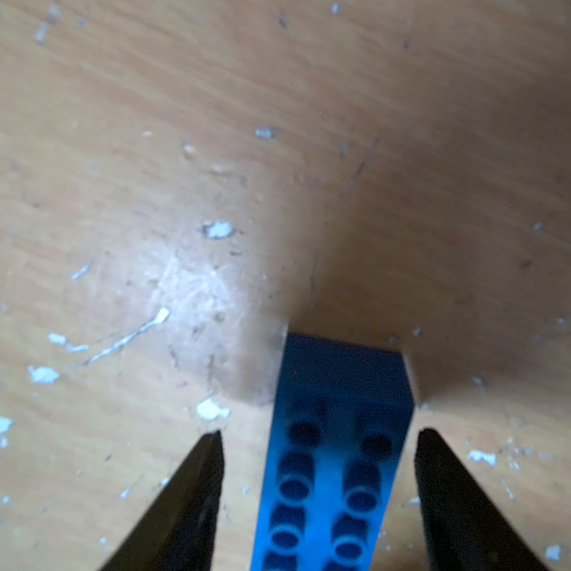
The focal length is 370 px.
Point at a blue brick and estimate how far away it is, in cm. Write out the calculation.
Position in the image: (345, 400)
Opposite edges: (268, 454), (394, 474)
Apparent span = sqrt((394 - 268)^2 + (474 - 454)^2) = 128 px
True span ≈ 3.0 cm
Depth = focal length * true span / apparent span = 370 * 3.0 / 128 = 8.7 cm
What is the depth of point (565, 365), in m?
0.10
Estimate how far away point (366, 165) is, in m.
0.09
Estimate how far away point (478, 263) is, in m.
0.09
